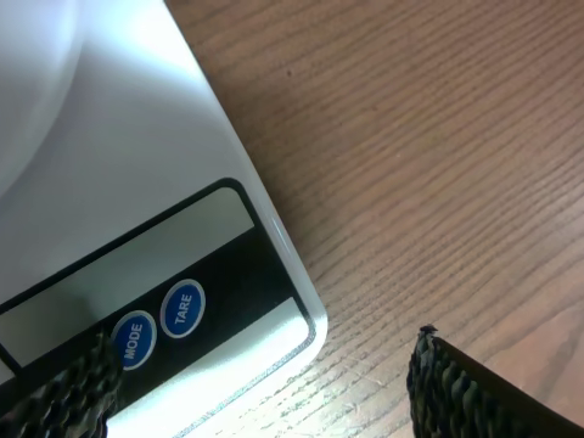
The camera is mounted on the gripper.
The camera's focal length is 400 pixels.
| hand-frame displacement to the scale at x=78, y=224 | left: 4.3 cm, up: 3.1 cm, forward: 1.0 cm |
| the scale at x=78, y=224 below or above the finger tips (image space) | above |
